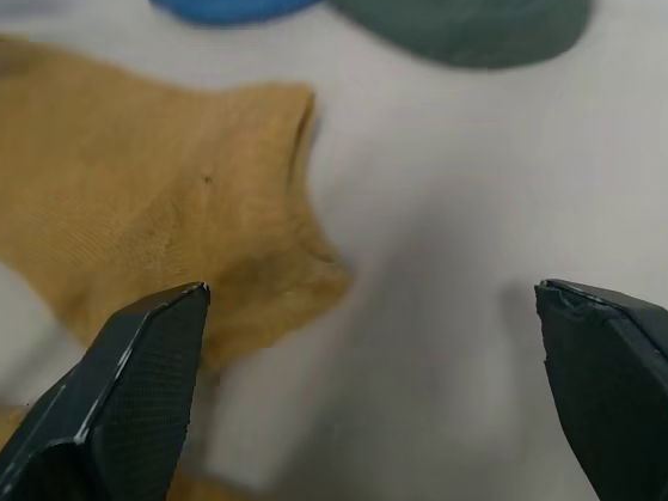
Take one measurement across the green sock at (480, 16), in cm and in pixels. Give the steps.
Actual size ≈ 8.9 cm
Endpoints: (349, 16), (588, 16)
Size in the image = 588 − 349 = 239 px
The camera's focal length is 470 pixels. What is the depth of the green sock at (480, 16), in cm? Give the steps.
Depth = focal length × actual size ÷ size in the image = 470 × 8.9 ÷ 239 = 17.5 cm
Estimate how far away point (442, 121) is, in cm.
15.1
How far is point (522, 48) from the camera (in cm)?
16.6
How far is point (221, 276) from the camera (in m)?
0.119
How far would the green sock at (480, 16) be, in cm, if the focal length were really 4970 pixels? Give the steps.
Depth = focal length × actual size ÷ size in the image = 4970 × 8.9 ÷ 239 = 185.1 cm
